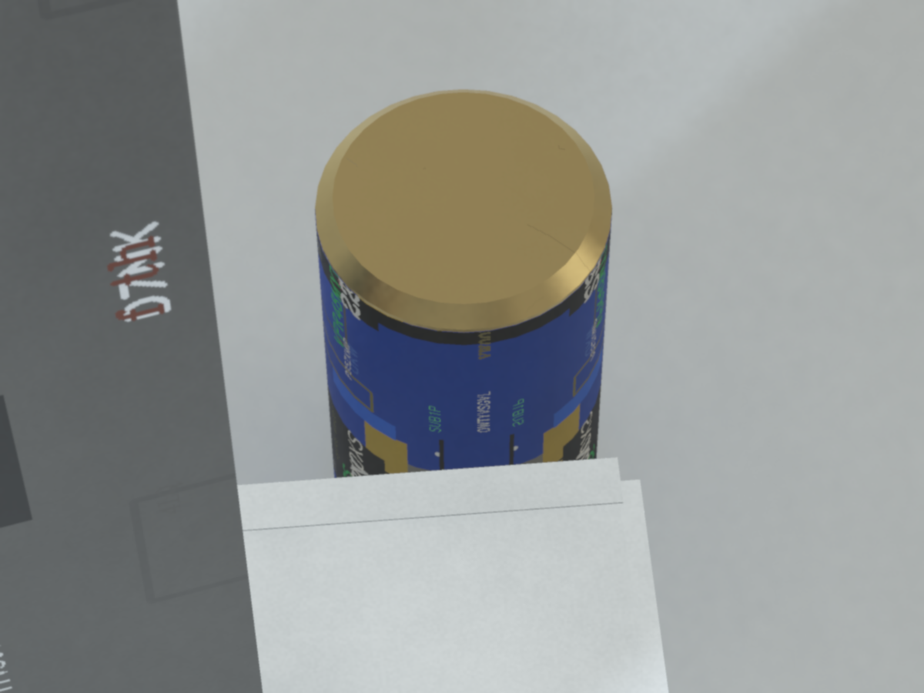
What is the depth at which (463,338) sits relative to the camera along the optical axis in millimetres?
676

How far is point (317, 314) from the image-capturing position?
2.684ft

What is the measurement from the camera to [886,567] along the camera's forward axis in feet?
2.545

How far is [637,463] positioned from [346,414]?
0.315 ft

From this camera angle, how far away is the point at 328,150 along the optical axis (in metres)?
0.848

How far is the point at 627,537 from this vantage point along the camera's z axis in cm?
54.2

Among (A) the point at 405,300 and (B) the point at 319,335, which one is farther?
(B) the point at 319,335

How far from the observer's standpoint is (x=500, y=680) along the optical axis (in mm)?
527

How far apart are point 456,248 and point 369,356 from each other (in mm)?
34

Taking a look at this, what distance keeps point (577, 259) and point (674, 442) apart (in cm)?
12.7

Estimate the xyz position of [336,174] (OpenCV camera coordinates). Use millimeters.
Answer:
(-28, -38, 692)

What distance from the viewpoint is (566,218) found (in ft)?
2.247

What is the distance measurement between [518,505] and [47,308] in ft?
0.722

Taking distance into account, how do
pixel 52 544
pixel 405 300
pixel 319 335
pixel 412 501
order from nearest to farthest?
pixel 52 544 < pixel 412 501 < pixel 405 300 < pixel 319 335

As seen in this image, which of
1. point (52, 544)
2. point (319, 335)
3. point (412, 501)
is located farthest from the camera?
point (319, 335)

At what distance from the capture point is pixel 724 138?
2.788 feet

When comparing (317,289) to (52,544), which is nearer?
(52,544)

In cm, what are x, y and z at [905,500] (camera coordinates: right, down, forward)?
(11.2, 3.9, 78.6)

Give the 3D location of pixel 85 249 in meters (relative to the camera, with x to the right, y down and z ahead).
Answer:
(-0.040, -0.010, 0.328)

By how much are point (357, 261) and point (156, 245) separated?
13.69 inches

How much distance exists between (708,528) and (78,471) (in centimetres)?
43.4

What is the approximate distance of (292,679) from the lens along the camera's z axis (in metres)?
0.527

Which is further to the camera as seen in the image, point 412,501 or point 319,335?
point 319,335
